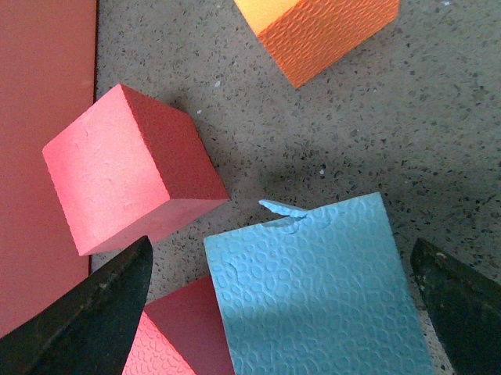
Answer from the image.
Q1. I'm the arm. In my wrist camera, how far is the block at pixel (x=133, y=172) above or below where I'm pointing?
A1. up: 0.8 cm

Q2. how far ahead of the gripper tips is the block at pixel (x=133, y=172) along its axis
A2. 4.1 cm

Q3. does the gripper need to shift left to line up with the block at pixel (x=133, y=172)
A3. yes

